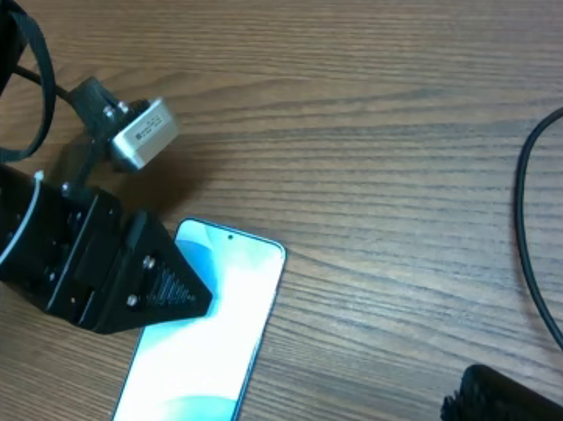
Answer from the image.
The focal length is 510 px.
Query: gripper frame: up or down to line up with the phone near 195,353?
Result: down
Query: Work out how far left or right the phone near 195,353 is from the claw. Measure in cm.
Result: left by 1.3 cm
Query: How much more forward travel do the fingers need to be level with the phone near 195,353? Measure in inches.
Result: around 7.2 in
